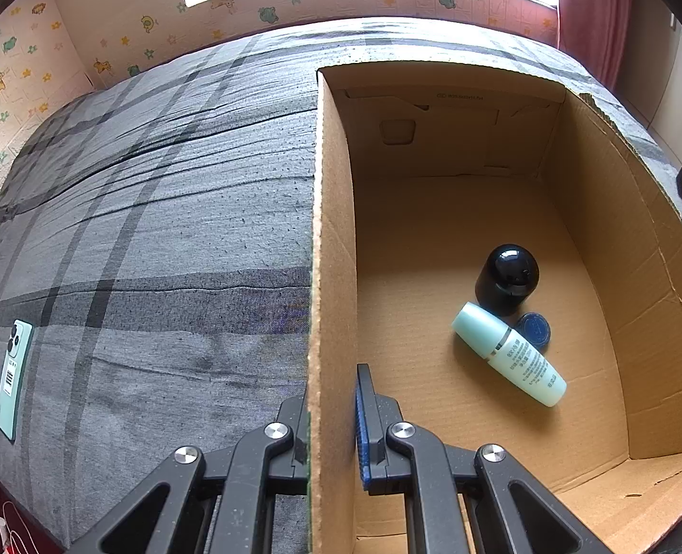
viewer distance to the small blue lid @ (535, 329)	16.7 cm
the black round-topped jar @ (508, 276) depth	15.7 cm
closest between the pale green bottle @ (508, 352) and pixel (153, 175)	the pale green bottle @ (508, 352)
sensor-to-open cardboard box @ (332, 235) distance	10.3 cm
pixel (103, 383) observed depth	17.8 cm
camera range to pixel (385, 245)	22.0 cm
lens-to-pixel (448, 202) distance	23.8 cm
